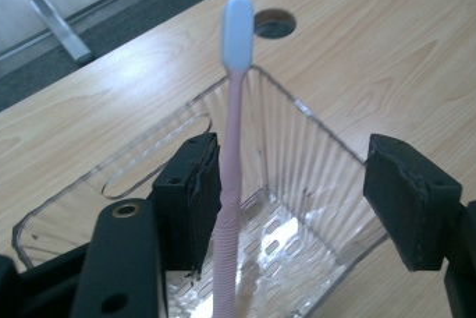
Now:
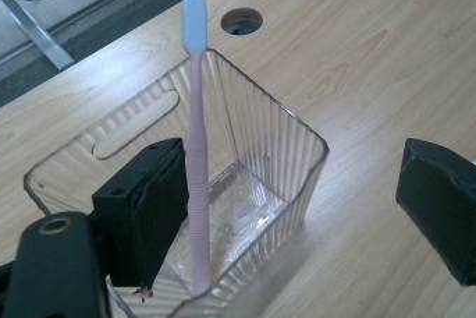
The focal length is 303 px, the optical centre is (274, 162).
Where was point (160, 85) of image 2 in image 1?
[191, 110]
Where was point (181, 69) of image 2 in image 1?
[217, 90]
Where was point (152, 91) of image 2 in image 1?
[180, 117]
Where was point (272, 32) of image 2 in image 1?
[307, 37]
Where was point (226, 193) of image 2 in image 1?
[252, 223]
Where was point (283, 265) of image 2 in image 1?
[317, 317]
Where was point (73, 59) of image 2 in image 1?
[89, 49]
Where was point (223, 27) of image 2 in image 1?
[254, 30]
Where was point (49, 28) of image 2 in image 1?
[68, 17]
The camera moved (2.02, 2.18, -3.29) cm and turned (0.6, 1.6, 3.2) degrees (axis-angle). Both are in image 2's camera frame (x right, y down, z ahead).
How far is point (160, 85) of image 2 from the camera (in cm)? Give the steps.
Same point in image 1: (191, 110)
Lens distortion: small
With the camera's turn undone = (191, 110) rotated by (-0.6, -1.6, -3.2) degrees = (179, 118)
Disparity in y = 118 - 85 = 33 px
Pixels from centre = 118 - 162 = -44 px
Depth = (focal length × move down - pixels from centre × move ahead) / disparity = (303 × 2.18 - (-44) × (-3.29)) / 33 = (660.54 - 144.76) / 33 = 515.78 / 33 = 15.6 cm
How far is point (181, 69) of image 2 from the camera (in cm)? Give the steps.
Same point in image 1: (217, 90)
Lens distortion: small
With the camera's turn undone = (217, 90) rotated by (-0.6, -1.6, -3.2) degrees = (204, 96)
Disparity in y = 96 - 69 = 27 px
Pixels from centre = 96 - 162 = -66 px
Depth = (focal length × move down - pixels from centre × move ahead) / disparity = (303 × 2.18 - (-66) × (-3.29)) / 27 = (660.54 - 217.14) / 27 = 443.4 / 27 = 16.4 cm
